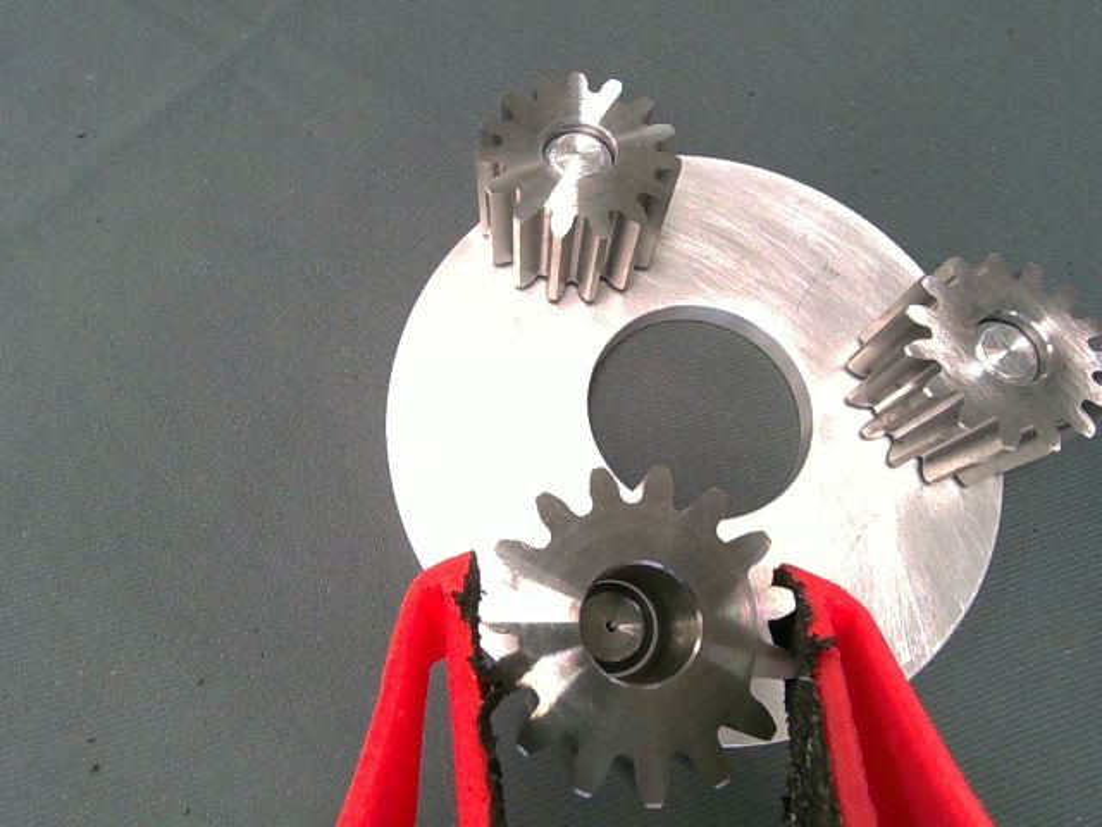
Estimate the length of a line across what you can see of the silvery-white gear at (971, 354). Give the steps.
Physical size ~ 4.1 cm
Edges: (936, 272), (1018, 466)
Size in the image = sqrt((1018 - 936)**2 + (466 - 272)**2) = 211 px
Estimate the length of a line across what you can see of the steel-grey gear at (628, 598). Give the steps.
Physical size ~ 3.6 cm
Edges: (590, 479), (679, 753)
Size in the image = sqrt((679 - 590)**2 + (753 - 479)**2) = 288 px
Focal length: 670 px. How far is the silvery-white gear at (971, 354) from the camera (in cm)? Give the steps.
Distance from the camera = focal length * physical size / size in the image = 670 * 4.1 / 211 = 13.0 cm
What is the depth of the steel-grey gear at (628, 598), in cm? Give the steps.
Distance from the camera = focal length * physical size / size in the image = 670 * 3.6 / 288 = 8.4 cm
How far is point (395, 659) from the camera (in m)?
0.074
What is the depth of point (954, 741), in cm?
13.5
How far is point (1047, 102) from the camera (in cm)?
19.1
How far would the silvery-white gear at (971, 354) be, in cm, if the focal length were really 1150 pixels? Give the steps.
Distance from the camera = focal length * physical size / size in the image = 1150 * 4.1 / 211 = 22.3 cm
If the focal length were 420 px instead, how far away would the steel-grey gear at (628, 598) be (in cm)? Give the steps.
Distance from the camera = focal length * physical size / size in the image = 420 * 3.6 / 288 = 5.2 cm
